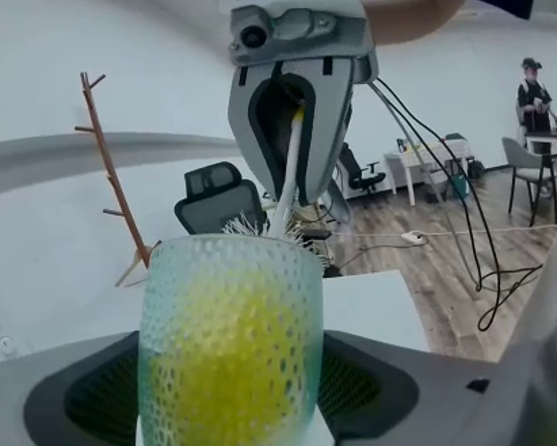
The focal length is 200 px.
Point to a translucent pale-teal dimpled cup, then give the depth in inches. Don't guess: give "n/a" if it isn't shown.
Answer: (232, 347), 2.8 inches
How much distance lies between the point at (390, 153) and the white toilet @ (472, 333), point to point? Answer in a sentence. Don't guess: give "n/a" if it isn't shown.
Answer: n/a
